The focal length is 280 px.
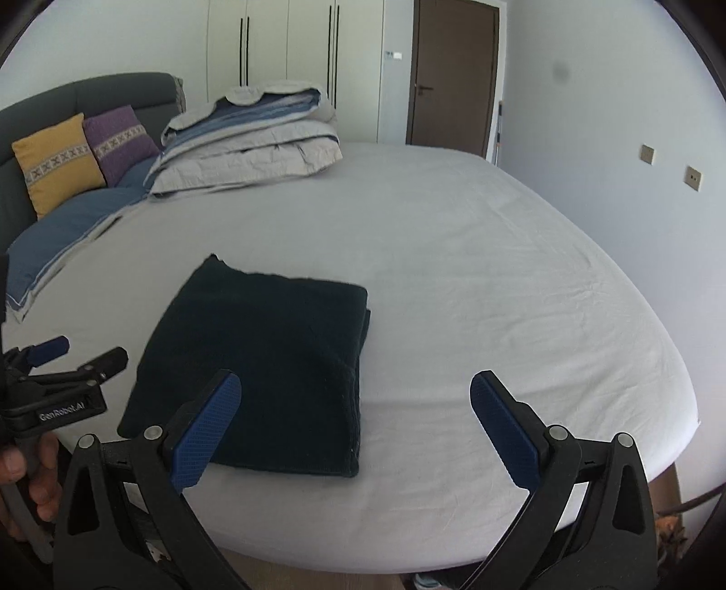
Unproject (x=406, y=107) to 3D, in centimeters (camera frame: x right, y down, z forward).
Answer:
(53.1, -214.7, 253.3)

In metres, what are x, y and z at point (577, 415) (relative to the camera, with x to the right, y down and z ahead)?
(0.298, 0.154, 0.271)

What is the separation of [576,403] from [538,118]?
2387 millimetres

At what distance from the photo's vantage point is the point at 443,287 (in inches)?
18.47

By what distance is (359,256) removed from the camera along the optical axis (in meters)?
0.528

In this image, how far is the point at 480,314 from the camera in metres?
0.425

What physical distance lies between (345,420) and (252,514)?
0.133 metres

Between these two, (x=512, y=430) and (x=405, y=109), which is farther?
(x=405, y=109)

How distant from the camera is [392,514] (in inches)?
7.96

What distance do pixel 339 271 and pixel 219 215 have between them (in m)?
0.402

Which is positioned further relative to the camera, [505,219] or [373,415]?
[505,219]

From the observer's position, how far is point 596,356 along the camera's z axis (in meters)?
0.346

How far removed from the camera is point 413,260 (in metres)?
0.525

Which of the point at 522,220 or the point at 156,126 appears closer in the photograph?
the point at 522,220

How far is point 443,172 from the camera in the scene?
3.301 ft

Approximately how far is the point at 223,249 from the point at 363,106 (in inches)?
96.87

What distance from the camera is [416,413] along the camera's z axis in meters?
0.287
